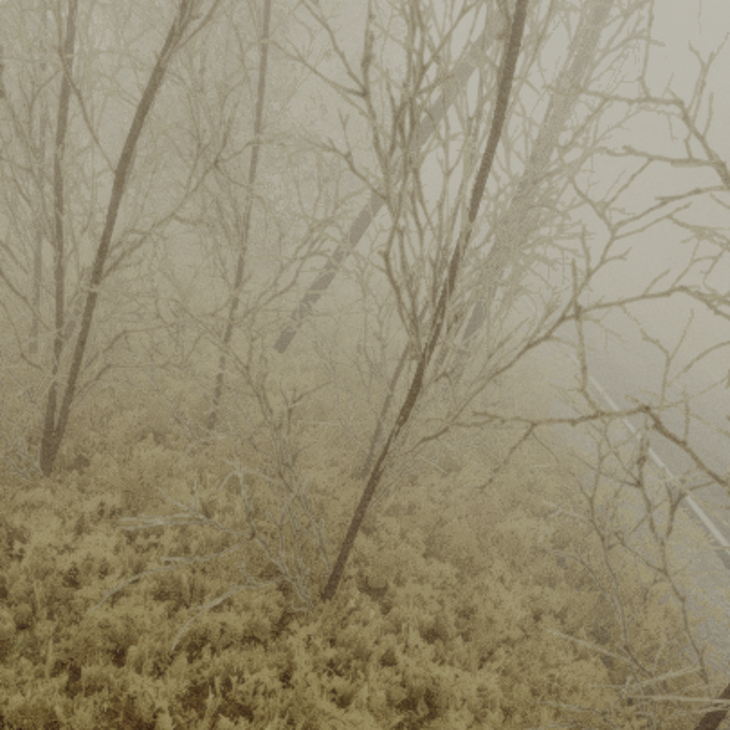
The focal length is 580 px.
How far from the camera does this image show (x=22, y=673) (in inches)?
177

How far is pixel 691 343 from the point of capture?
89.7 ft

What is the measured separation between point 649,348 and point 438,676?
791 inches

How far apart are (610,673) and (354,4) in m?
23.2

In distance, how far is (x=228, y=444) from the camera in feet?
25.8

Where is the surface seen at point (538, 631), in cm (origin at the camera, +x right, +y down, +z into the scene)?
(208, 321, 655)

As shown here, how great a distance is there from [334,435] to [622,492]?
534 cm

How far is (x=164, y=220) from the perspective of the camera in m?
4.87

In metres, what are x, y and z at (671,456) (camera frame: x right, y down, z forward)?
(7.02, 2.16, 12.94)

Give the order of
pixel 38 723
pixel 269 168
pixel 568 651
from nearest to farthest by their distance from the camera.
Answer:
pixel 38 723 < pixel 568 651 < pixel 269 168

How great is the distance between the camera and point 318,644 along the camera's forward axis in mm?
5290

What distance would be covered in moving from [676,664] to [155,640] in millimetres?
5823

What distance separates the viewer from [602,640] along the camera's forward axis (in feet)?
22.9

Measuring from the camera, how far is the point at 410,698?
5.55 meters

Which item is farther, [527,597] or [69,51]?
[527,597]

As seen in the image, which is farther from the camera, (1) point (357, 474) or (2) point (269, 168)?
(2) point (269, 168)

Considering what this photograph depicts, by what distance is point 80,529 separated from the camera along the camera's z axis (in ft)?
20.6

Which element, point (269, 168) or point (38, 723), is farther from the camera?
point (269, 168)

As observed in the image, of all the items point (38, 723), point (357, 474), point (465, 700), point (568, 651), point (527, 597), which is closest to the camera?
point (38, 723)

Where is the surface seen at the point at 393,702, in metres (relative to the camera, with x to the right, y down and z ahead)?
(0.29, 3.32, 5.29)

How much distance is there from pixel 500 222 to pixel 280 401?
459 cm
